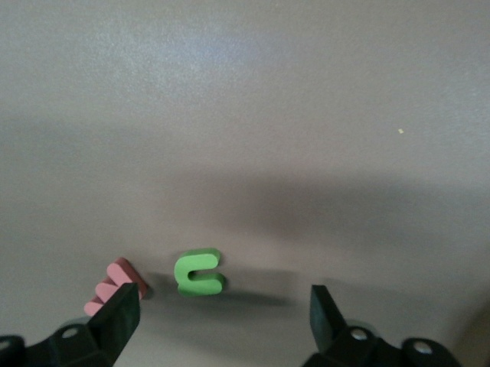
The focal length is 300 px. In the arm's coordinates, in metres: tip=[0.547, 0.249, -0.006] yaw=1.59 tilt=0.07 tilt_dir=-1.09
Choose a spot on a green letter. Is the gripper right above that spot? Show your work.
Green letter: at (203, 259)
Going straight down, the gripper lands at: (227, 292)
Error right in the picture ≈ -0.011 m
Error up in the picture ≈ 0.022 m
Picture right, in the arm's axes = (cos(yaw), sin(yaw)) = (cos(1.59), sin(1.59)) = (-0.019, 1.000)
Picture up, in the arm's axes = (-sin(yaw), cos(yaw)) = (-1.000, -0.019)
Move = error right × picture right + error up × picture up = -0.011 × (-0.019, 1.000) + 0.022 × (-1.000, -0.019) = (-0.022, -0.011) m
New position = tip + move = (0.547, 0.249) + (-0.022, -0.011) = (0.525, 0.238) m
Distance to move = √((-0.022)² + (-0.011)²) = 0.025 m
Lined up (within 0.02 m)? 0.025 ≥ 0.02, so no
